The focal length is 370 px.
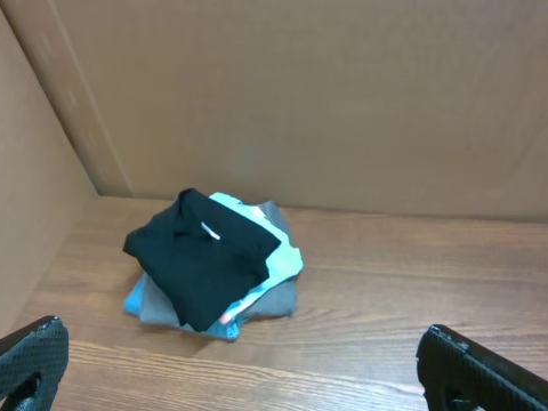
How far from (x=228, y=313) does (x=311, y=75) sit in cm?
41.2

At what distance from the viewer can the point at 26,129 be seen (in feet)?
2.207

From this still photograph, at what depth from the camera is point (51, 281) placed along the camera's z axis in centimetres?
74.6

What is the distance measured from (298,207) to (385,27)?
0.444m

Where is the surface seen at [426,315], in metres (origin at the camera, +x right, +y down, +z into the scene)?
(0.276, 0.201, 0.694)

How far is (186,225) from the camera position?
0.639 m

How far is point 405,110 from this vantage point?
645 mm

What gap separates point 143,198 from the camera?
0.919 m

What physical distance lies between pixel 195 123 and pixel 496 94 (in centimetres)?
51.5

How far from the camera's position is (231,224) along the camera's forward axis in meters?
0.666

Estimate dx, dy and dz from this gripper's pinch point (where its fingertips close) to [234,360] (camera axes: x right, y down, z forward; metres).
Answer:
(-0.061, 0.233, 0.539)

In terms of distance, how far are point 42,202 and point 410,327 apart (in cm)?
76.0

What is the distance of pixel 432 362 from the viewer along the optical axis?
0.303 feet

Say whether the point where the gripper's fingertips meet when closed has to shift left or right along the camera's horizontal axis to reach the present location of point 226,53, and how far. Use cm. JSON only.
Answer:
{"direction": "left", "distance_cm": 6.9}

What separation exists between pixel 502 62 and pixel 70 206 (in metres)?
0.881

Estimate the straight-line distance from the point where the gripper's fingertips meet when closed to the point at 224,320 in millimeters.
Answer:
537

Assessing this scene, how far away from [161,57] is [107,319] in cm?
49.1

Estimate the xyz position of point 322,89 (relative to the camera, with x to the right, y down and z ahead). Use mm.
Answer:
(80, -194, 629)

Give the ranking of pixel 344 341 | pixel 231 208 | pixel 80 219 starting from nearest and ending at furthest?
pixel 344 341, pixel 231 208, pixel 80 219

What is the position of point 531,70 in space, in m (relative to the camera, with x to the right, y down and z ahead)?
(0.377, -0.199, 0.571)

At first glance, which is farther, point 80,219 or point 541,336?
point 80,219

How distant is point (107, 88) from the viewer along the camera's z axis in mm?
676

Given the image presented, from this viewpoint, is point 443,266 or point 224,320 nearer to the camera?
point 224,320

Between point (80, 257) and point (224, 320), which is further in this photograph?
point (80, 257)

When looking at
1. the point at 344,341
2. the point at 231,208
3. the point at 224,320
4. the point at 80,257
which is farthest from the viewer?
the point at 80,257

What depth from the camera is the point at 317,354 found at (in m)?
0.643

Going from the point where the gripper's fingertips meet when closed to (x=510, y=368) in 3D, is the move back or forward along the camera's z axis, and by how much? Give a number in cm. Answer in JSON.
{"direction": "back", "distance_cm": 2.2}
